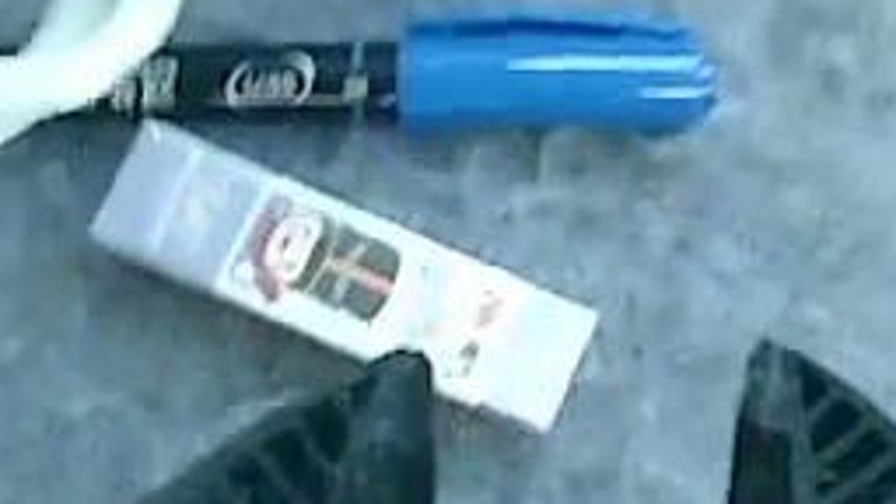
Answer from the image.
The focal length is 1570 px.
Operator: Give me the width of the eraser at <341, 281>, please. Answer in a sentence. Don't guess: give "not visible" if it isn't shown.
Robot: The real-world width of the eraser at <341, 281> is close to 0.016 meters.
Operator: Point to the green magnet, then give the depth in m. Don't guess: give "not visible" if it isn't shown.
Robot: not visible
